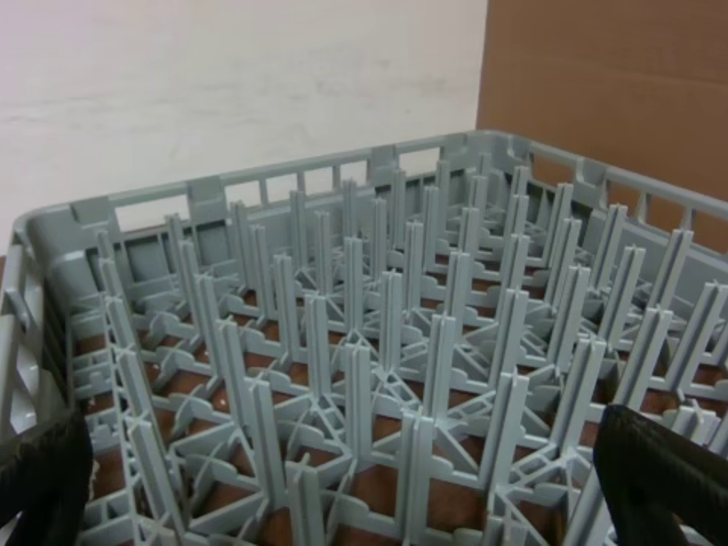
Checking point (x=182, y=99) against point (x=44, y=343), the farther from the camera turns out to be point (x=182, y=99).
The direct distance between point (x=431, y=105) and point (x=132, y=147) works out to 39.0 centimetres.
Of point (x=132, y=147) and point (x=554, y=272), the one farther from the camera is point (x=132, y=147).
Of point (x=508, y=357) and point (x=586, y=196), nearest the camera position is point (x=508, y=357).
